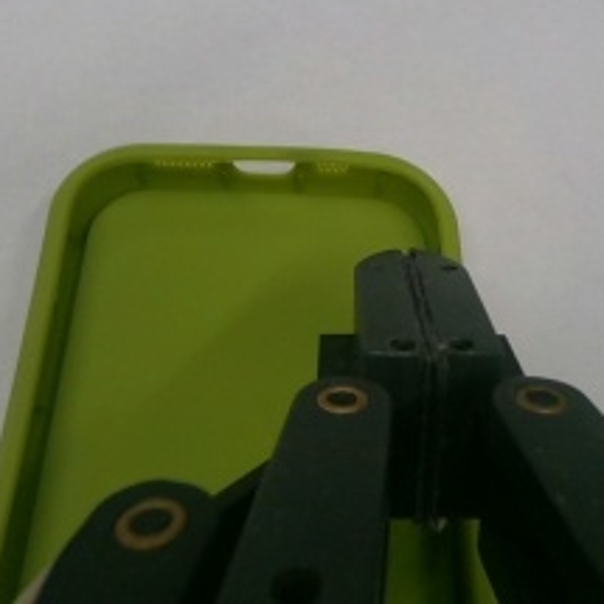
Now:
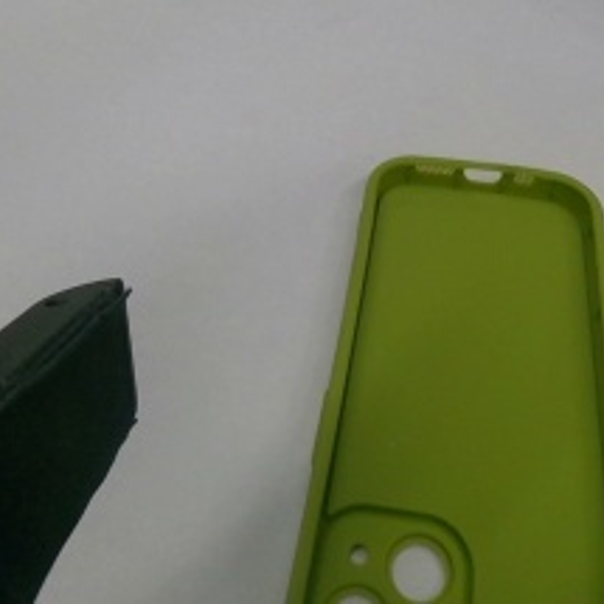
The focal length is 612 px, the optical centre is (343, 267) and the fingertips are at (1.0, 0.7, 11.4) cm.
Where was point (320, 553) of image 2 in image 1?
out of view
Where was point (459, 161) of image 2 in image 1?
[221, 148]
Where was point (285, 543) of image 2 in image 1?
out of view
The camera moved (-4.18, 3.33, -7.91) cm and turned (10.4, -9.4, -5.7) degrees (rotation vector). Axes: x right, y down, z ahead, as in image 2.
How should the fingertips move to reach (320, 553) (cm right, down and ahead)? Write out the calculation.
In image 1: out of view, so can't triangulate
Estimated depth ≈ 14.4 cm
Right of the camera = (x − centre x) × depth / focal length = (320 − 343) × 14.4 / 612 = -0.5 cm
Down from the camera = (y − centre y) × depth / focal length = (553 − 267) × 14.4 / 612 = 6.7 cm
Offset = (right, down, depth) − fingertips = (-0.5, 6.7, 14.4) − (1.0, 0.7, 11.4) = (-1.5, 6.0, 3.0) cm
Between the fingers? no
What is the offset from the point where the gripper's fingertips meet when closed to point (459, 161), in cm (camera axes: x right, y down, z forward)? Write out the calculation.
In image 1: (221, 148)
Lens distortion: small
With the camera's turn undone = (221, 148) rotated by (-10.4, 9.4, 5.7) degrees = (331, 256)
Parallax in x = 331 − 459 = -128 px
Pixels from centre = 331 − 343 = -12 px
Depth = (focal length × move right − pixels from centre × move ahead) / parallax = (612 × (-4.18) − (-12) × (-7.91)) / (-128) = (-2558.16 − 94.92) / (-128) = -2653.08 / (-128) = 20.7 cm
Right of the camera = (x − centre x) × depth / focal length = (459 − 343) × 20.7 / 612 = 3.9 cm
Down from the camera = (y − centre y) × depth / focal length = (161 − 267) × 20.7 / 612 = -3.6 cm
Offset = (right, down, depth) − fingertips = (3.9, -3.6, 20.7) − (1.0, 0.7, 11.4) = (2.9, -4.3, 9.3) cm
Between the fingers? no
